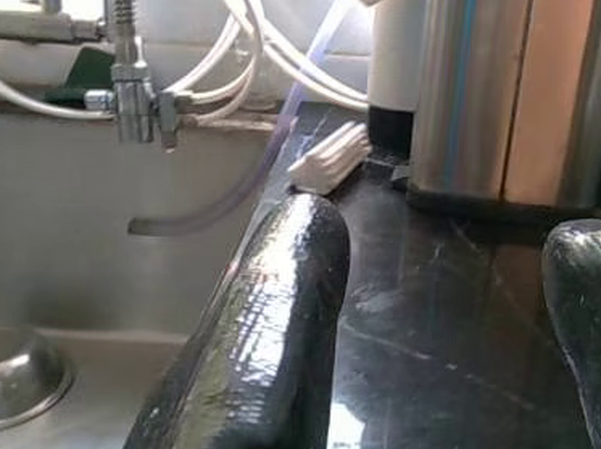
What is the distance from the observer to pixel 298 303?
68mm

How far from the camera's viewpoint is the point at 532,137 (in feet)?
1.103

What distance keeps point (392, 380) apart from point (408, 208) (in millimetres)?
167

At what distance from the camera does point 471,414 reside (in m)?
0.206

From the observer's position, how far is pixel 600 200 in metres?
0.371

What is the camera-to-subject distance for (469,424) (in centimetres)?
20.2

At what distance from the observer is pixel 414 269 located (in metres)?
0.302

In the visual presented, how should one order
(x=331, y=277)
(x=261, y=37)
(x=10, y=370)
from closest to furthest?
(x=331, y=277) < (x=261, y=37) < (x=10, y=370)

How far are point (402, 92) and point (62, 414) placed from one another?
387mm

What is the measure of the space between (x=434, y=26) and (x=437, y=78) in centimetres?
2.8

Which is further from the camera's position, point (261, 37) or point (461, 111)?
point (261, 37)

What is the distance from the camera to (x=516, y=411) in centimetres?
20.8

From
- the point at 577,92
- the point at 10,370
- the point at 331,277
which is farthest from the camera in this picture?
the point at 10,370

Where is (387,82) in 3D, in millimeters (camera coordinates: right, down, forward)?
(64, -105, 464)

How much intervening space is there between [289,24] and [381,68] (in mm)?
135

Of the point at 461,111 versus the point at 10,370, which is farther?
the point at 10,370

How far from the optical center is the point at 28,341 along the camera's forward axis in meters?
0.596

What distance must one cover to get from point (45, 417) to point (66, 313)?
0.415 ft

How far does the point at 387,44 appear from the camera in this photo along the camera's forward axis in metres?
0.450

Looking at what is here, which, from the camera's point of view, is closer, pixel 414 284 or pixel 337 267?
pixel 337 267

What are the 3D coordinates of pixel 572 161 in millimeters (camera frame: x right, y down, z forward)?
(150, -35, 338)

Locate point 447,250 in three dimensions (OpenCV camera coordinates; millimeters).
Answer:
(75, 13, 322)

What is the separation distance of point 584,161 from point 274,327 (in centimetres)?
32.2
